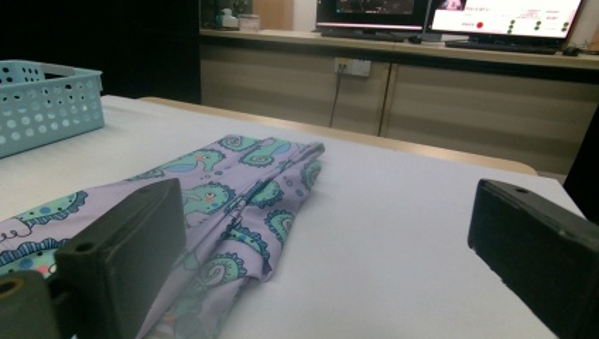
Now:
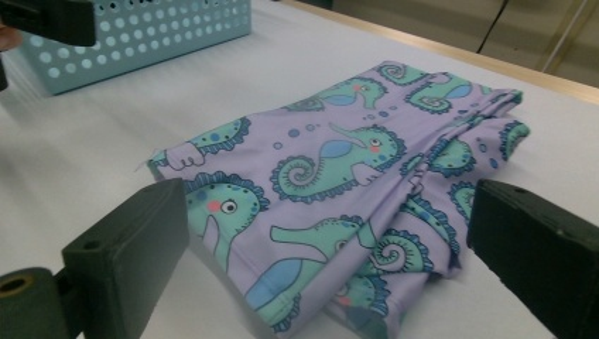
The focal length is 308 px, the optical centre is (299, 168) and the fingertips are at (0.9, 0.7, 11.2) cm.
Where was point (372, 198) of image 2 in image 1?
[198, 234]
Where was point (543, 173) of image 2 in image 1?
[341, 195]
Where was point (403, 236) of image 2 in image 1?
[225, 257]
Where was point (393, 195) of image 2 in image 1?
[216, 228]
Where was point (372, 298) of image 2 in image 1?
[196, 310]
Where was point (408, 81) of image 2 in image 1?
[244, 147]
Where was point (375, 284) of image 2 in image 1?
[200, 298]
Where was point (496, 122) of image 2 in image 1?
[298, 164]
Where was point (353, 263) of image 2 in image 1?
[180, 285]
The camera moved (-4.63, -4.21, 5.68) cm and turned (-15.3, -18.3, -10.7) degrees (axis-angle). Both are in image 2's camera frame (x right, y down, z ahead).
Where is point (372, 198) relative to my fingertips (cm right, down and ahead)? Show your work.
In image 1: (198, 234)
Lens distortion: small
Corrected for the turn = (198, 234) rotated by (15.3, 18.3, 10.7) degrees = (298, 140)
Shift in x = 298 - 372 = -74 px
Pixels from centre = 298 - 299 = -1 px
Depth = (focal length * move right - pixels from centre * move ahead) / shift = (308 * (-4.63) - (-1) * 5.68) / (-74) = (-1426.04 - (-5.68)) / (-74) = -1420.36 / (-74) = 19.2 cm
Right of the camera = (x - centre x) * depth / focal length = (372 - 299) * 19.2 / 308 = 4.6 cm
Down from the camera = (y - centre y) * depth / focal length = (198 - 168) * 19.2 / 308 = 1.9 cm
Offset = (right, down, depth) - fingertips = (4.6, 1.9, 19.2) - (0.9, 0.7, 11.2) = (3.7, 1.2, 8.0) cm
Between the fingers? no
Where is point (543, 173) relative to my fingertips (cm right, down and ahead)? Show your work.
In image 1: (341, 195)
Lens distortion: small
Corrected for the turn = (341, 195) rotated by (15.3, 18.3, 10.7) degrees = (452, 129)
Shift in x = 452 - 543 = -91 px
Pixels from centre = 452 - 299 = 153 px
Depth = (focal length * move right - pixels from centre * move ahead) / shift = (308 * (-4.63) - 153 * 5.68) / (-91) = (-1426.04 - 869.04) / (-91) = -2295.08 / (-91) = 25.2 cm
Right of the camera ~ 20.2 cm
Down from the camera ~ 0.3 cm
Offset = (right, down, depth) - fingertips = (20.2, 0.3, 25.2) - (0.9, 0.7, 11.2) = (19.3, -0.4, 14.0) cm
Between the fingers? no
